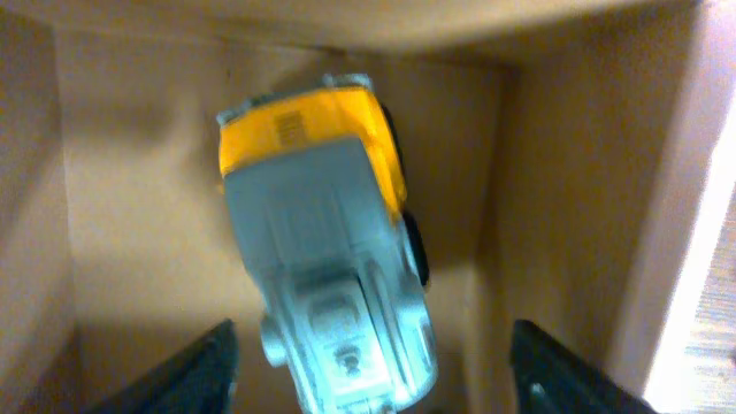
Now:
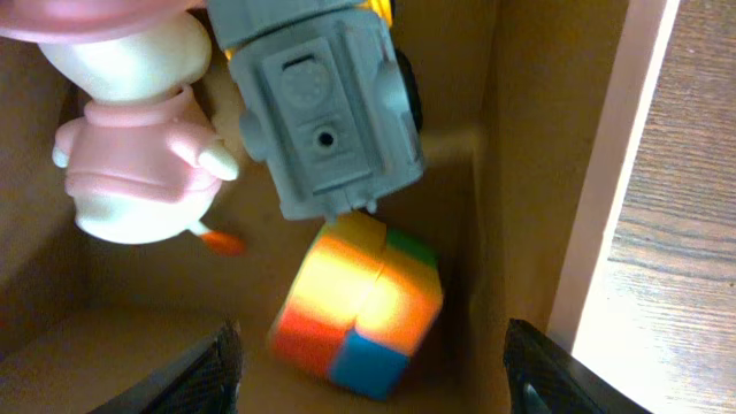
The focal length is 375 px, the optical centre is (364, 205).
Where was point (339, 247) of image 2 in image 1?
out of view
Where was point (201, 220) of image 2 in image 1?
hidden
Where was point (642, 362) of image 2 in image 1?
out of view
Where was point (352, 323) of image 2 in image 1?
out of view
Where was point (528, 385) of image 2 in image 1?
on the gripper
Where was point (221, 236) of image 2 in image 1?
hidden
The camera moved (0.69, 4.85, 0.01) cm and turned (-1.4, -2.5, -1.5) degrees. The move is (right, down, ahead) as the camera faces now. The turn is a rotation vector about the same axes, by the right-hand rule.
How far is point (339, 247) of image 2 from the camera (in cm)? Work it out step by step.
Match in image 1: out of view, so can't triangulate
Depth by eye ≈ 13.3 cm
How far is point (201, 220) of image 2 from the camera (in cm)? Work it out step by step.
Match in image 1: hidden, so can't triangulate
Depth by eye ≈ 18.0 cm
